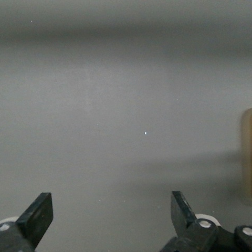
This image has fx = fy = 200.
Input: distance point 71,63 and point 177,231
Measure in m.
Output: 0.499 m
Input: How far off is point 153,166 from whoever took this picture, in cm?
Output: 54.4 cm
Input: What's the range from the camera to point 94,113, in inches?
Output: 21.3 in
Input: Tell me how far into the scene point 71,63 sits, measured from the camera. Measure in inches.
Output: 21.1 in
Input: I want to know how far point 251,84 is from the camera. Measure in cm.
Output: 53.1 cm
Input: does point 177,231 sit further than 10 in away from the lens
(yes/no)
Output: No
